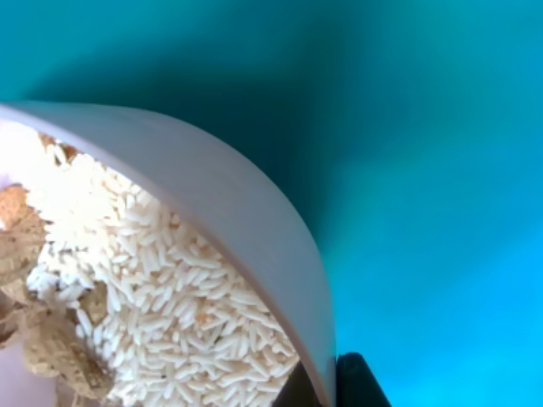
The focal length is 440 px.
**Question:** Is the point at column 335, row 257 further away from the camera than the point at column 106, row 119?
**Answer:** Yes.

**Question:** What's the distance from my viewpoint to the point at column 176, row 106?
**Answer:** Roughly 13.8 cm.

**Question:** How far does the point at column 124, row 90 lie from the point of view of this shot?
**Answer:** Roughly 13.9 cm.

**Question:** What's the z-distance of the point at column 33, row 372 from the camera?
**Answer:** Roughly 13.5 cm.

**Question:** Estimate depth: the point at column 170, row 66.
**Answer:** Roughly 13.4 cm.

